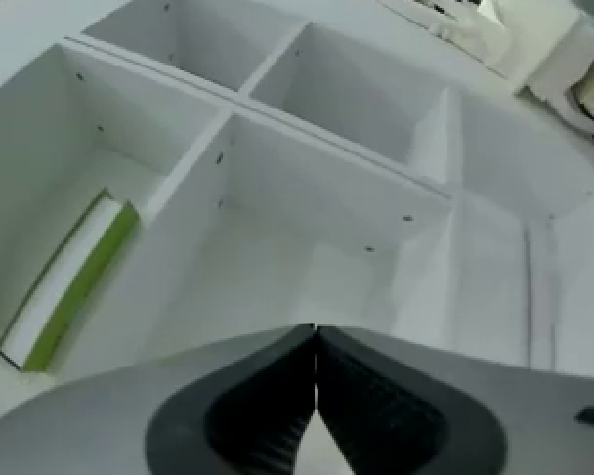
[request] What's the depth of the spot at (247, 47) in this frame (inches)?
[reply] 21.3 inches
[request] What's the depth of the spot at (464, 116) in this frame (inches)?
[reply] 20.8 inches
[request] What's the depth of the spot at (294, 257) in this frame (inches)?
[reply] 21.3 inches
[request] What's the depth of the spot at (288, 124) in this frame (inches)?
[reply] 13.5 inches
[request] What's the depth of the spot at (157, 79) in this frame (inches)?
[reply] 12.8 inches
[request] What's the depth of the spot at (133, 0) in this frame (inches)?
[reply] 15.3 inches
